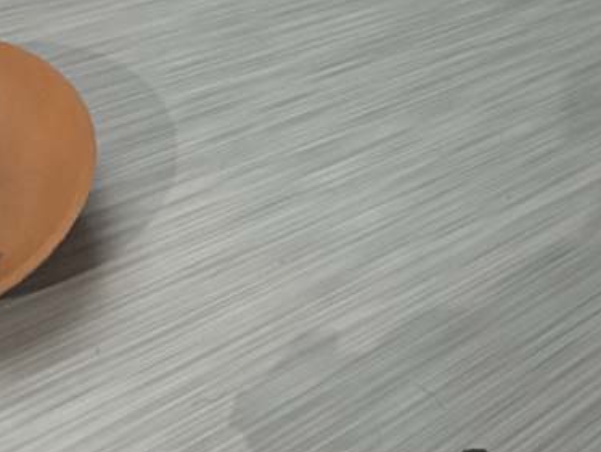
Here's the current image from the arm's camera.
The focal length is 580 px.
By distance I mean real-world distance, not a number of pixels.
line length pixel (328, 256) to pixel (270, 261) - 2.2 cm.
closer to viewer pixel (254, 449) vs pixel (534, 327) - Pixel (254, 449).
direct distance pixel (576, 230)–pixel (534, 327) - 5.3 cm.
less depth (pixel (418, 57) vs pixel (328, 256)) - Pixel (328, 256).
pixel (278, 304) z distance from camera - 20.9 cm.
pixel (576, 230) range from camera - 24.1 cm.
